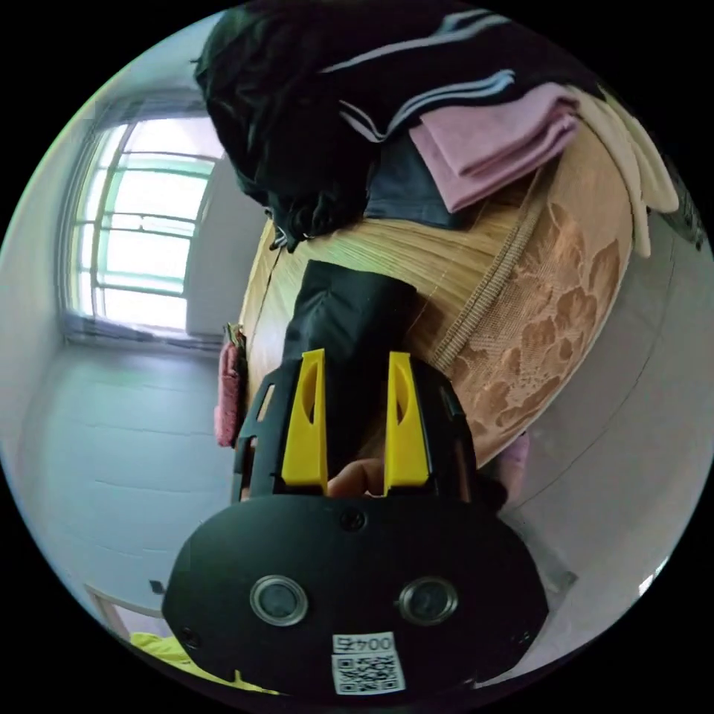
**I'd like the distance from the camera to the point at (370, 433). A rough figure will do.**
approx. 24 centimetres

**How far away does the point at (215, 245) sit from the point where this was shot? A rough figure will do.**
approx. 187 centimetres

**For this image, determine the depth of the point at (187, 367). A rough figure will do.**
approx. 236 centimetres

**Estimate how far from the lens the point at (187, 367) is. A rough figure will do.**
approx. 235 centimetres

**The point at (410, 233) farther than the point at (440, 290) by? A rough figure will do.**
approx. 4 centimetres

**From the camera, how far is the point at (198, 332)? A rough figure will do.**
approx. 242 centimetres

